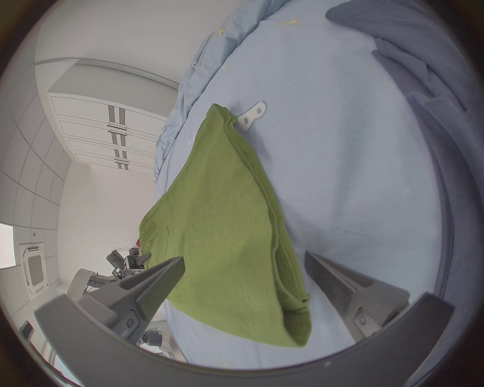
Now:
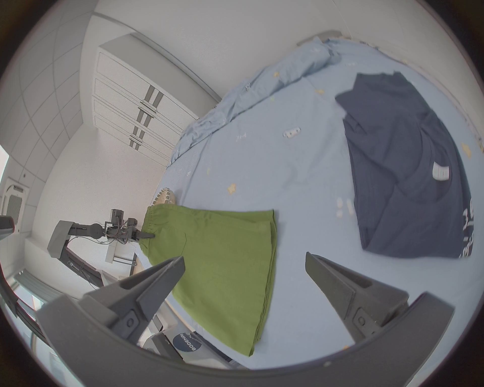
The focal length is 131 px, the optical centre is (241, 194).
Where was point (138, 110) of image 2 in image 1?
[109, 134]
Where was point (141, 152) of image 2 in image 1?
[132, 170]
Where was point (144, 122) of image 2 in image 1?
[121, 142]
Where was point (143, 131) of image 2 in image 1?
[124, 151]
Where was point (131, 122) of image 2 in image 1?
[109, 146]
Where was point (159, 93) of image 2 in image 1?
[121, 109]
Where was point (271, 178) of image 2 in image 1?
hidden
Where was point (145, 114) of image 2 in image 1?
[118, 135]
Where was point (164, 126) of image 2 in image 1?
[140, 139]
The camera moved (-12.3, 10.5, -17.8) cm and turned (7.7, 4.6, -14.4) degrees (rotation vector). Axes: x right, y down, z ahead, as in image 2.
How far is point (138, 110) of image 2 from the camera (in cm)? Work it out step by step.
In image 1: (109, 134)
Lens distortion: too large to triangulate
Depth ~ 119.6 cm
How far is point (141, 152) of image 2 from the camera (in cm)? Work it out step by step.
In image 1: (132, 170)
Lens distortion: too large to triangulate
Depth ~ 202.3 cm
